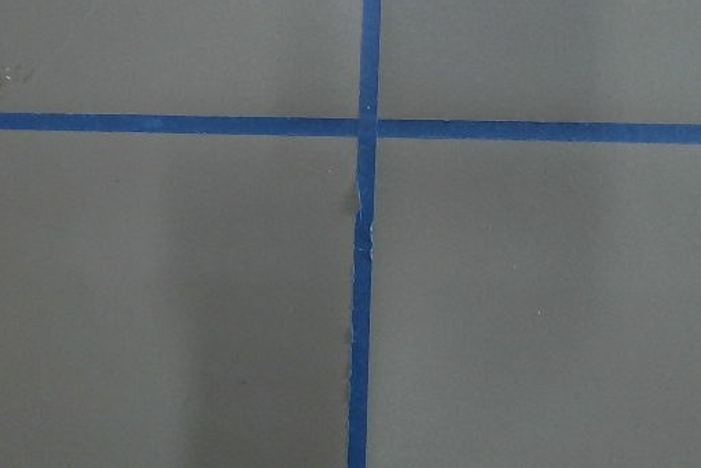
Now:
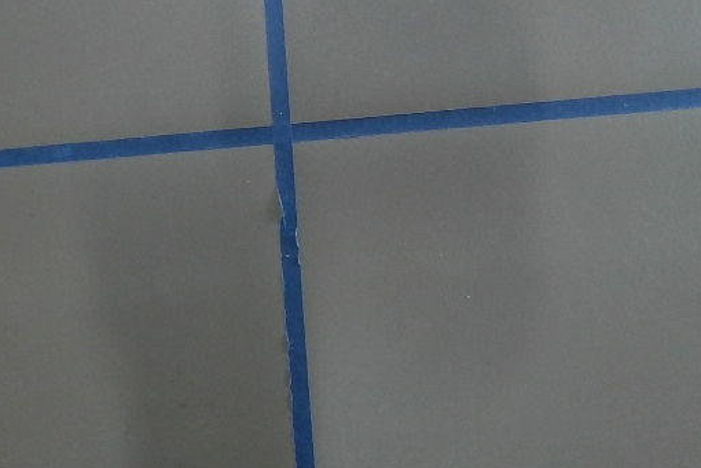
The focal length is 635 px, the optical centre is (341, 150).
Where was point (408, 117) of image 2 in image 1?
[497, 125]
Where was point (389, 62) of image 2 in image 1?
[483, 67]
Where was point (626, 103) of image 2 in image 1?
out of view
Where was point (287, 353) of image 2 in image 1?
[350, 345]
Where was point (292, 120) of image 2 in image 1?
[378, 115]
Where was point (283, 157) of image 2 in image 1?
[366, 151]
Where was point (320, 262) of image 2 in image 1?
[392, 259]
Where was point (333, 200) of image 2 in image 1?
[411, 199]
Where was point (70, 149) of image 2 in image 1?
[160, 121]
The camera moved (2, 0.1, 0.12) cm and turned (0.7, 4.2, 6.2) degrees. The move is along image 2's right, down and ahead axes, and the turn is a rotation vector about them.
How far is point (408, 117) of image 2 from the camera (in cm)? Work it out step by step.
Same point in image 1: (497, 125)
Lens distortion: small
With the camera's turn undone = (497, 125) rotated by (-0.7, -4.2, -6.2) degrees = (445, 119)
Parallax in x = 445 - 408 = 37 px
Pixels from centre = 445 - 341 = 104 px
Depth = (focal length * move right - pixels from centre * move ahead) / parallax = (635 * 2 - 104 * 0.12) / 37 = (1270 - 12.48) / 37 = 1257.52 / 37 = 34.0 cm
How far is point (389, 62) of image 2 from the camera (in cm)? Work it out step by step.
Same point in image 1: (483, 67)
Lens distortion: small
With the camera's turn undone = (483, 67) rotated by (-0.7, -4.2, -6.2) degrees = (426, 64)
Parallax in x = 426 - 389 = 37 px
Pixels from centre = 426 - 341 = 85 px
Depth = (focal length * move right - pixels from centre * move ahead) / parallax = (635 * 2 - 85 * 0.12) / 37 = (1270 - 10.2) / 37 = 1259.8 / 37 = 34.0 cm
